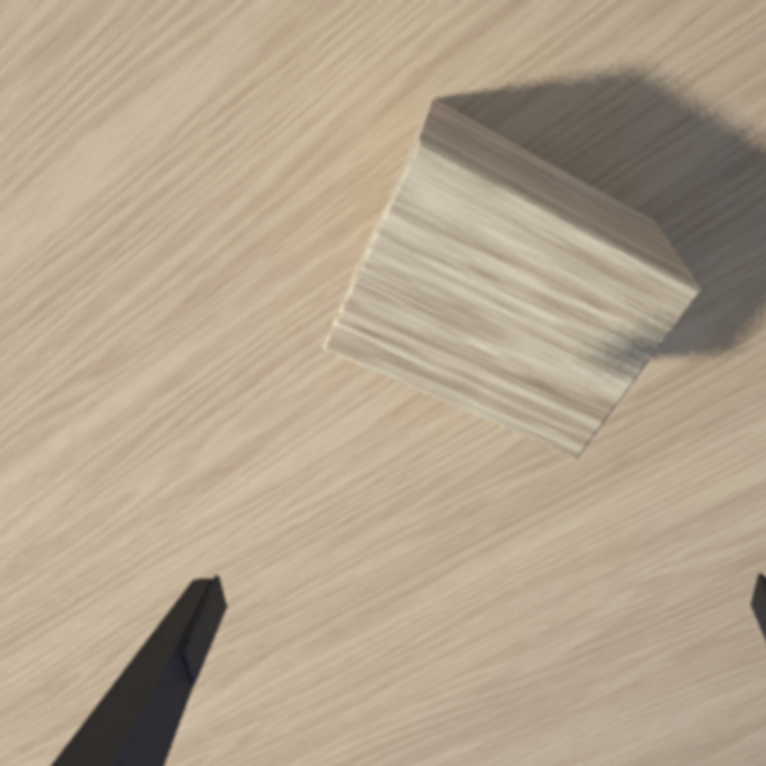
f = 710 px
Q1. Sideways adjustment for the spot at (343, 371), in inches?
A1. From here, 1.9 in left.

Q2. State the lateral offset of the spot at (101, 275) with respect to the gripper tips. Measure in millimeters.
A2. For the spot at (101, 275): 118 mm left.

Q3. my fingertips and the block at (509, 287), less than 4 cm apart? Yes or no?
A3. no

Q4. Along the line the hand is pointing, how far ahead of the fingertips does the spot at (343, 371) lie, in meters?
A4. 0.121 m forward.

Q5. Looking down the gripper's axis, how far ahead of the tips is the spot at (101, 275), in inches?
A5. Approximately 4.7 in.

